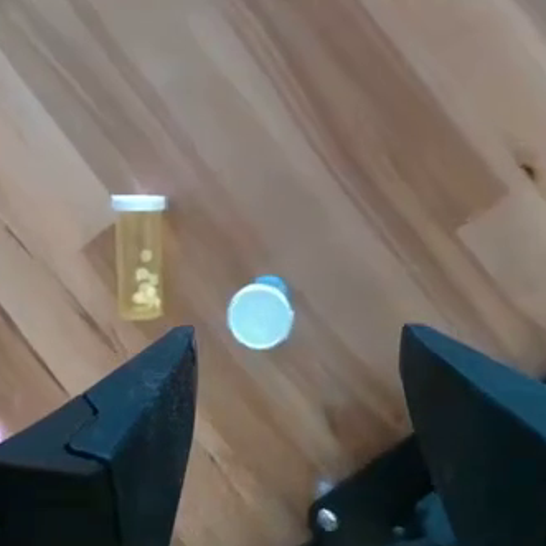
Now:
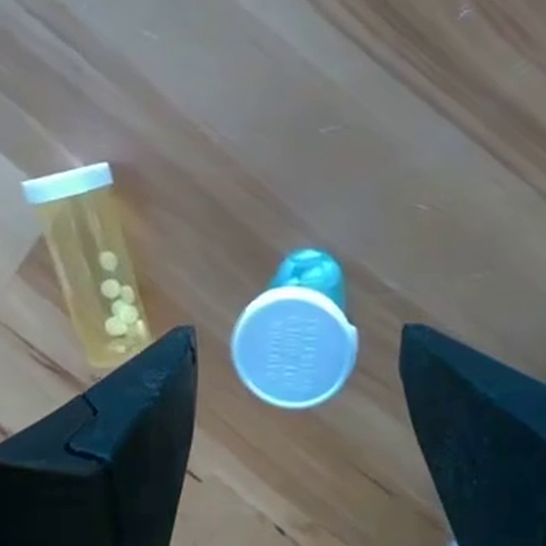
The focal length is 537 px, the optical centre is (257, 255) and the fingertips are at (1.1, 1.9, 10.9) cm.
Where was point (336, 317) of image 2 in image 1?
[285, 304]
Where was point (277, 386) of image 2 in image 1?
[249, 336]
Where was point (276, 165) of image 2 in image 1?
[263, 220]
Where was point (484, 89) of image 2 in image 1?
[388, 207]
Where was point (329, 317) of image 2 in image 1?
[281, 303]
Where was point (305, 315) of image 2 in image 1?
[269, 301]
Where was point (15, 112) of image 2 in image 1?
[111, 151]
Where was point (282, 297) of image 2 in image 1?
[258, 289]
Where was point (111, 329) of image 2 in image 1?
[136, 299]
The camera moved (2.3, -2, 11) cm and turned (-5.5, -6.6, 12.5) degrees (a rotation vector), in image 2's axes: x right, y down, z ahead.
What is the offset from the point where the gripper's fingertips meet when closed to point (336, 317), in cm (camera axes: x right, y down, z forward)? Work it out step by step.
Match in image 1: (285, 304)
Lens distortion: small
Corrected for the turn = (285, 304) rotated by (5.5, 6.6, -12.5) degrees = (351, 239)
Disparity in y = 239 - 317 = -78 px
Pixels from centre = 239 - 255 = -16 px
Depth = (focal length * move down - pixels from centre * move ahead) / disparity = (537 * (-2) - (-16) * 11) / (-78) = (-1074 - (-176)) / (-78) = -898 / (-78) = 11.5 cm
Right of the camera = (x - centre x) * depth / focal length = (336 - 257) * 11.5 / 537 = 1.7 cm
Down from the camera = (y - centre y) * depth / focal length = (317 - 255) * 11.5 / 537 = 1.3 cm
Offset = (right, down, depth) - fingertips = (1.7, 1.3, 11.5) - (1.1, 1.9, 10.9) = (0.6, -0.6, 0.6) cm
If I closed now, would that point be between the fingertips? maybe
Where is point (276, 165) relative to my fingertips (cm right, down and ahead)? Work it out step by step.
Match in image 1: (263, 220)
Lens distortion: small
Corrected for the turn = (263, 220) rotated by (5.5, 6.6, -12.5) degrees = (312, 160)
Disparity in x = 312 - 276 = 36 px
Pixels from centre = 312 - 257 = 55 px
Depth = (focal length * move right - pixels from centre * move ahead) / disparity = (537 * 2.3 - 55 * 11) / 36 = (1235.1 - 605) / 36 = 630.1 / 36 = 17.5 cm
Right of the camera = (x - centre x) * depth / focal length = (276 - 257) * 17.5 / 537 = 0.6 cm
Down from the camera = (y - centre y) * depth / focal length = (165 - 255) * 17.5 / 537 = -2.9 cm
Offset = (right, down, depth) - fingertips = (0.6, -2.9, 17.5) - (1.1, 1.9, 10.9) = (-0.5, -4.8, 6.6) cm
If I closed now, would that point be between the fingertips? no
